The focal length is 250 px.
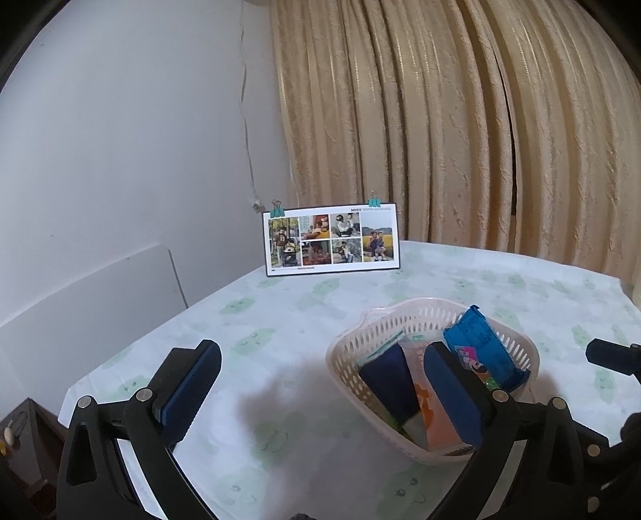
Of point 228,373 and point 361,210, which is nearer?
point 228,373

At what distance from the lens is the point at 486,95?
1.929 ft

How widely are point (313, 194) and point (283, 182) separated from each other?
175 mm

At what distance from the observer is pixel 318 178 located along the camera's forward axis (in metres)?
1.17

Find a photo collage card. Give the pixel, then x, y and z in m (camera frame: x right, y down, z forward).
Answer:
[331, 240], at (0.023, -0.066, 0.523)

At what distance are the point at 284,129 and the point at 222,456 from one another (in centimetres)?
130.5

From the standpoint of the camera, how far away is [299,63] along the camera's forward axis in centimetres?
91.2

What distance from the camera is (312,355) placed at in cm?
29.8

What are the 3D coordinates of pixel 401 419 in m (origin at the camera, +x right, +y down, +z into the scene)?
(0.061, 0.113, 0.156)

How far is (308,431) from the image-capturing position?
194 mm

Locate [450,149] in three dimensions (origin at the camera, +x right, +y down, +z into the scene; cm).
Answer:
(52.1, -49.2, 80.3)

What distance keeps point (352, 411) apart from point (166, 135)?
98.1 centimetres

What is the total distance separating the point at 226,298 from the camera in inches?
17.86

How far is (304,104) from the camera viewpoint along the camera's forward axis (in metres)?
1.01

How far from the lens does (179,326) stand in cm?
36.5

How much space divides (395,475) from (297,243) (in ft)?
1.51

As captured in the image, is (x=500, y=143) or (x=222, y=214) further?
(x=222, y=214)

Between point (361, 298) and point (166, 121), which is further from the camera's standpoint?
point (166, 121)
